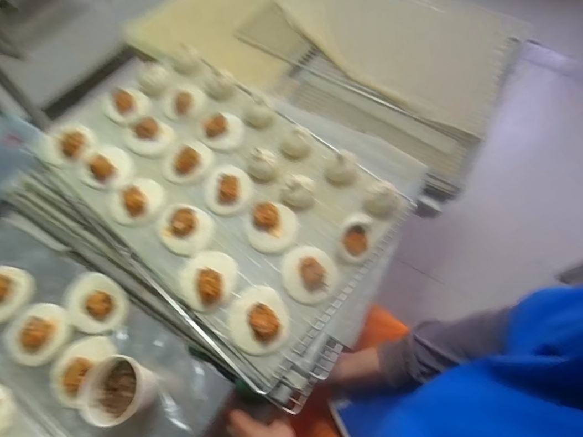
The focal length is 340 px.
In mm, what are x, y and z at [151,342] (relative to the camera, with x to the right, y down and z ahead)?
(-212, 187, 511)

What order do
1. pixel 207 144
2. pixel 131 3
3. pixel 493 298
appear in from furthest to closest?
1. pixel 131 3
2. pixel 493 298
3. pixel 207 144

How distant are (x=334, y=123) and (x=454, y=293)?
149.0cm

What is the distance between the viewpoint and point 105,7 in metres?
2.24

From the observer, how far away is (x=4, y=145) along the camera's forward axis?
146.4cm

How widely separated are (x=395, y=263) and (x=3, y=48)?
240.3 cm

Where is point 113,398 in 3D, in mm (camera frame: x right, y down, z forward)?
(-231, 234, 437)

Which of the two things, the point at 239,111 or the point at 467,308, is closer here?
the point at 239,111

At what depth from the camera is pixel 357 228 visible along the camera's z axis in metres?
0.52

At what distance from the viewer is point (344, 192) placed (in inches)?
23.23

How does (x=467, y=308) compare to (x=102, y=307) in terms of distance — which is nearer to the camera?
(x=102, y=307)

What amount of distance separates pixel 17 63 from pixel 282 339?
2.43 meters

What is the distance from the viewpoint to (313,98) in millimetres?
734

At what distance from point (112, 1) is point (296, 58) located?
2106 millimetres

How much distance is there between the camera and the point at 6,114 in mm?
1455

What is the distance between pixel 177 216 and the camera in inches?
20.90

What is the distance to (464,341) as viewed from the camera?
41.8 centimetres

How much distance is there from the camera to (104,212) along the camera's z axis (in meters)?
0.55

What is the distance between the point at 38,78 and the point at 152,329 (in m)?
2.24

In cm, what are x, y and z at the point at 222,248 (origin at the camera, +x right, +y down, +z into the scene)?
(-11.0, 4.7, 53.6)

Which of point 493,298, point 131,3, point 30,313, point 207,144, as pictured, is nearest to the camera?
point 30,313

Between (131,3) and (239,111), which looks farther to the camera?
(131,3)

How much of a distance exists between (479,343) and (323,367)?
0.20 metres
